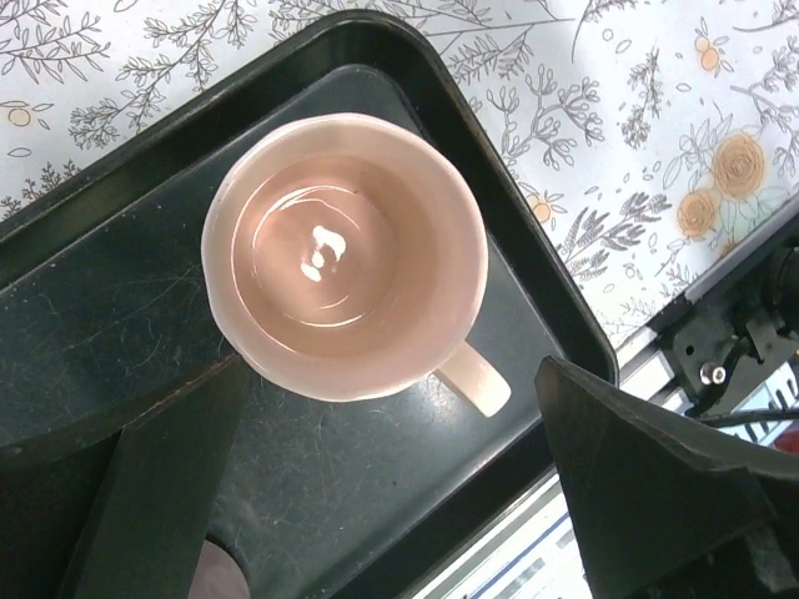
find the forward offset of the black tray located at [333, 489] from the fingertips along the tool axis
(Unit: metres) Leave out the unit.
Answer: 0.005
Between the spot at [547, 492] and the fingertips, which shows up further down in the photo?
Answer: the spot at [547, 492]
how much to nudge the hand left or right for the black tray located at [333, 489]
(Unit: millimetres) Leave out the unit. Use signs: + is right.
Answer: -31
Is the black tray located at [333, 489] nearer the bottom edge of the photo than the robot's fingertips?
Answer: yes
